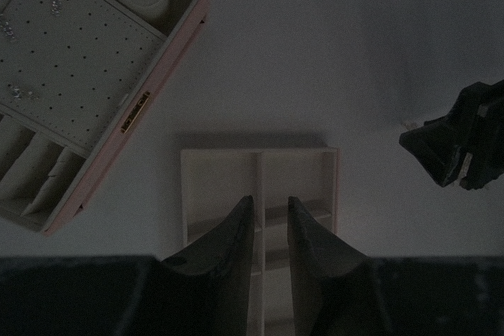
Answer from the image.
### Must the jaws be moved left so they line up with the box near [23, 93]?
yes

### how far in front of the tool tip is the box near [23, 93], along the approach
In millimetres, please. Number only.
96

